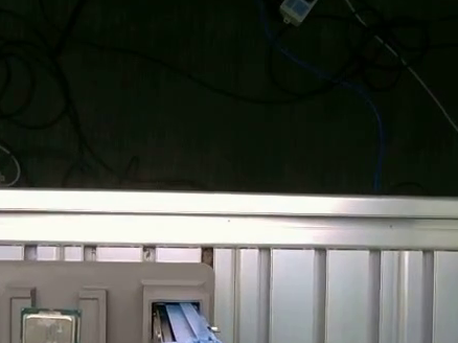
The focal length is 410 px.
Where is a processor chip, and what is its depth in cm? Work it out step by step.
Pixel: (49, 332)
Opposite edges: (22, 337), (78, 340)
Size in the image = √((78 − 22)² + (340 − 337)²) = 56 px
Physical size ≈ 3.4 cm
Depth = focal length × physical size / size in the image = 410 × 3.4 / 56 = 24.9 cm
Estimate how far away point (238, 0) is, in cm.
111.5
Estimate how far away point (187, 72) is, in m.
1.11
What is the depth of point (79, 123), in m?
1.10
